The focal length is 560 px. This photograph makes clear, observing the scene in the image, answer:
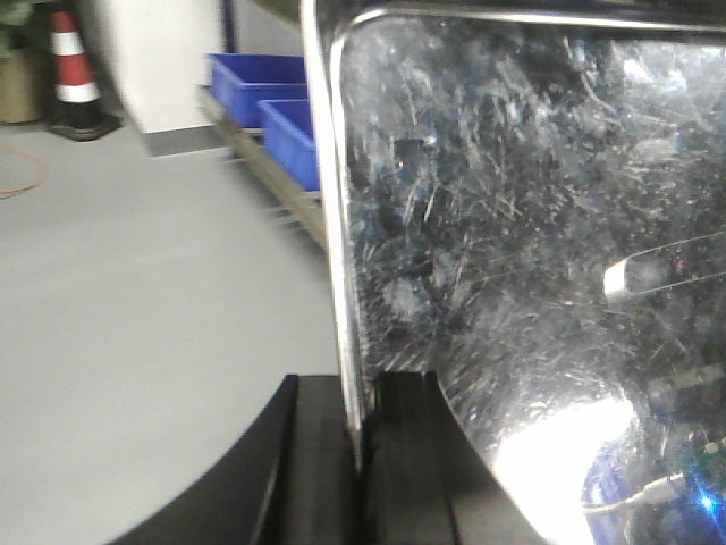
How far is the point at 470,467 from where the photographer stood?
0.278 feet

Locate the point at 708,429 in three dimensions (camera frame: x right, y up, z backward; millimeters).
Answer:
(121, -62, -189)

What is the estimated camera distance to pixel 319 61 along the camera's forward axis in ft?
0.520

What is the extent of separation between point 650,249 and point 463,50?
9.4 cm

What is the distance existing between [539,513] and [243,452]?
0.113m

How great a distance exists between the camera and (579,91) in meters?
0.194

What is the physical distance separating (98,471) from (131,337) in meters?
0.419

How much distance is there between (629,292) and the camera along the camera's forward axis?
0.618 feet

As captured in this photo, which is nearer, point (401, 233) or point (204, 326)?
point (401, 233)

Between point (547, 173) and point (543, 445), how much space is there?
0.281 ft

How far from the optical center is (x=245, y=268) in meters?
1.876

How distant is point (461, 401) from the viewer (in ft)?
0.533

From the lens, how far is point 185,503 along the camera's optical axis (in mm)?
74

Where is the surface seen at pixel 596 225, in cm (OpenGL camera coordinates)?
(8.3, 0.7, -18.8)

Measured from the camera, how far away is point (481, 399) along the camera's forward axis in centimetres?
16.3

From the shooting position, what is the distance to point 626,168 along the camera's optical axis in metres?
0.195

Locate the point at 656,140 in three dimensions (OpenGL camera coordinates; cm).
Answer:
(11.1, 3.8, -20.3)

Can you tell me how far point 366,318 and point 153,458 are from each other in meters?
1.113

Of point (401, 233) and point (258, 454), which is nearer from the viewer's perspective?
point (258, 454)

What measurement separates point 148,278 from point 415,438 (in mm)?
1888

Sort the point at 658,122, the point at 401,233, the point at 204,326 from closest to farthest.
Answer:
the point at 401,233
the point at 658,122
the point at 204,326

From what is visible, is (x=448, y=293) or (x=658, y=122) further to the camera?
(x=658, y=122)

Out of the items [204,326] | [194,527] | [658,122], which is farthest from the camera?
[204,326]
